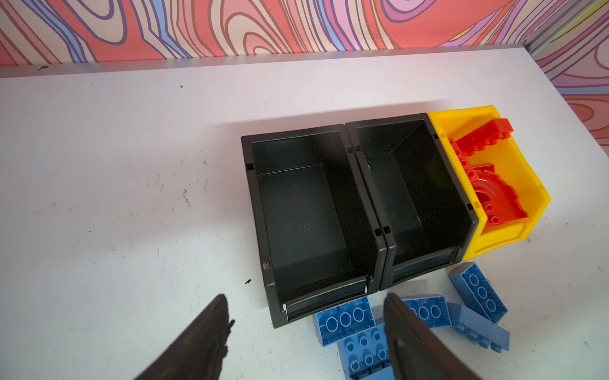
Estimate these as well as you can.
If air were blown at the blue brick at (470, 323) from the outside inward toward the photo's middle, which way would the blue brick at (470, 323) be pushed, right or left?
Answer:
Left
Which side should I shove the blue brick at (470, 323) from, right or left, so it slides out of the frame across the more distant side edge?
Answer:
Right
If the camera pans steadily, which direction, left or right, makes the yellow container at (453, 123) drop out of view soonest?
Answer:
Left
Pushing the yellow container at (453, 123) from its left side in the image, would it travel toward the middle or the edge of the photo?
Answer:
The edge
